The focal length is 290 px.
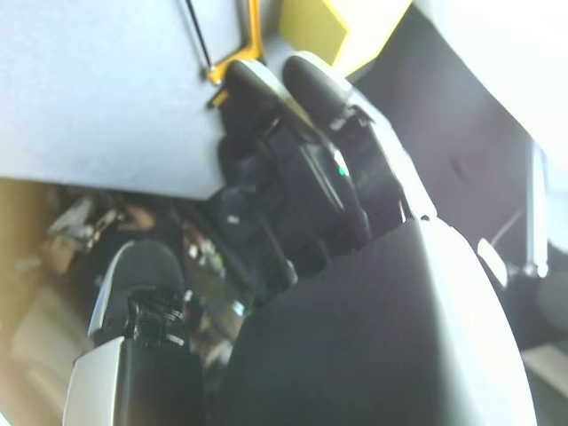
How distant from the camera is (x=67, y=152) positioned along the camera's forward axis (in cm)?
27.1

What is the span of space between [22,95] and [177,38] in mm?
120

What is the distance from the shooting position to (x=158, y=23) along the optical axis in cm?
21.9

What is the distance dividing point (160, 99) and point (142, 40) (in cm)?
7.1

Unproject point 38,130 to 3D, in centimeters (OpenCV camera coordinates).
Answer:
(-21.5, -7.8, 23.2)

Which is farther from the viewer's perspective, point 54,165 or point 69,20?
point 54,165

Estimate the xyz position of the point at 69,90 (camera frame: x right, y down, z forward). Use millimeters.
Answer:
(-179, -104, 220)

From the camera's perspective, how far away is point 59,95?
0.22 metres

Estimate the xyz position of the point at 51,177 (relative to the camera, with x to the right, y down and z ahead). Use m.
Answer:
(-0.248, -0.048, 0.283)

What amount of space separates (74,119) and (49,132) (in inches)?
0.89

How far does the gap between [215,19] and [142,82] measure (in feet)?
0.28

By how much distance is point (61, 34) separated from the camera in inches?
7.16

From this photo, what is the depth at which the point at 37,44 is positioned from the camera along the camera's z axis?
17.8 centimetres

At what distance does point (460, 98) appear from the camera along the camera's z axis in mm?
464

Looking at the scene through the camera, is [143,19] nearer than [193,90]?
Yes

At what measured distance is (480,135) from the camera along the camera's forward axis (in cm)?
47.5

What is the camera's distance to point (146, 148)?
343 millimetres

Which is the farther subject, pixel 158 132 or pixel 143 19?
pixel 158 132

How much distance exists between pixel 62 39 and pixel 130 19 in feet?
0.15

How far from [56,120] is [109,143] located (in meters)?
0.06

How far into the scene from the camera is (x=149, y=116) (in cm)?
30.1
